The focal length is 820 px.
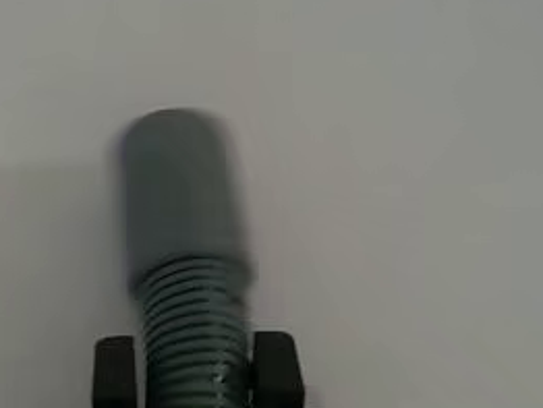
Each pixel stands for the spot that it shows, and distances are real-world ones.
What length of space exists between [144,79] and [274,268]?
6.0 centimetres

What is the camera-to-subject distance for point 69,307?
0.172 metres

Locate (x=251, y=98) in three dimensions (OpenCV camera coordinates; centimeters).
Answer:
(-0.5, -2.6, 20.7)

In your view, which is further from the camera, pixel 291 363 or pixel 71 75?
pixel 71 75

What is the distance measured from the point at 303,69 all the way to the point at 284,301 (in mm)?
65

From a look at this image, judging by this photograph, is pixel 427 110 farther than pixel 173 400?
Yes

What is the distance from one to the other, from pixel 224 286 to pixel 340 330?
0.095 ft

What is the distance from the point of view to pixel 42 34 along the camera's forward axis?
0.209 metres

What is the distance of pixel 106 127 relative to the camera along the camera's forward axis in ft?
0.645

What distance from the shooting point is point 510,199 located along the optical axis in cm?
20.2

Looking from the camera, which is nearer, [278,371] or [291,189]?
[278,371]

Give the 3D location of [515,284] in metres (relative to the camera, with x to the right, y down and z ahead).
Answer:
(0.054, 0.019, 0.190)

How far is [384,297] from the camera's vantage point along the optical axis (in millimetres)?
183

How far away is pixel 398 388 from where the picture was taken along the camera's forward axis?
0.173m

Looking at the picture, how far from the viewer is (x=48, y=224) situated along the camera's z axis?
181 millimetres

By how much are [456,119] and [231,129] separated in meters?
0.056

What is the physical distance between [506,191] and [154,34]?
3.76 inches

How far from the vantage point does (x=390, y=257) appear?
0.619 ft

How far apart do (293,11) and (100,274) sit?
0.300 ft

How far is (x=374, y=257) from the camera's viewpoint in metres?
0.188

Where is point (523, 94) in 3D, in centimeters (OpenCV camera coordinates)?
(6.3, -2.7, 21.9)
